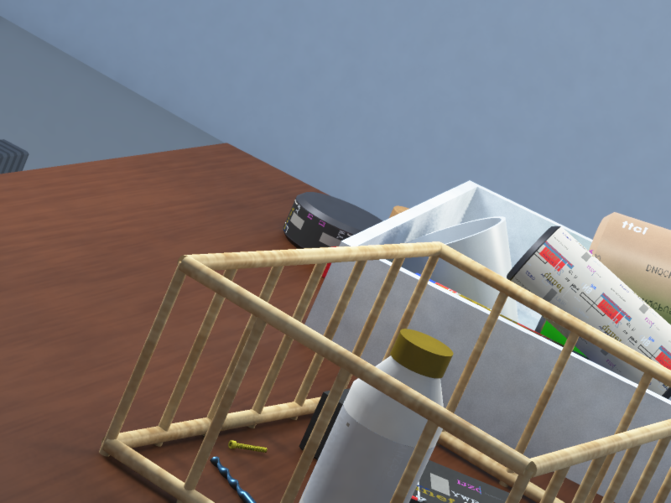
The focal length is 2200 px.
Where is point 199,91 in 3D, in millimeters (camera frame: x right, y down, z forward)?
(-358, -420, 5788)

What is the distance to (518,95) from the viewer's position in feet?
17.580

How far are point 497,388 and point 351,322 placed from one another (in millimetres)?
106

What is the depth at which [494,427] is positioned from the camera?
144.3 cm

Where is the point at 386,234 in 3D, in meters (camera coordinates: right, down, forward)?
(0.035, -0.012, 1.540)

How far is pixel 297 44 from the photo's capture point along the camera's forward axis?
222.28 inches

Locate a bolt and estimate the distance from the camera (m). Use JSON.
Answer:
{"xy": [247, 447], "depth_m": 1.231}

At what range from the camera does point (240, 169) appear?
1.873 meters

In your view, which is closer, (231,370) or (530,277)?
(231,370)

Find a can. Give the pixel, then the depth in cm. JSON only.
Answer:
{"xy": [594, 303], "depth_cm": 144.9}

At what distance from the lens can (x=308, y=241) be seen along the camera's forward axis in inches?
66.61

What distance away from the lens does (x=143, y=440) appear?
116.1 cm

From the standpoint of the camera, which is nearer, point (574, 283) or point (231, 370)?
point (231, 370)

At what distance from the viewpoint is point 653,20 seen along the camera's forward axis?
5191mm

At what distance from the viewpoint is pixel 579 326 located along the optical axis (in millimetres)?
1336

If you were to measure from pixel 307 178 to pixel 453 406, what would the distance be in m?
4.275

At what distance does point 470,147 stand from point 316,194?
3.704 metres

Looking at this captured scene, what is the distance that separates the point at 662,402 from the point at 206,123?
4.424 metres

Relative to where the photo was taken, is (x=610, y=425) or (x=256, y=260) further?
(x=610, y=425)
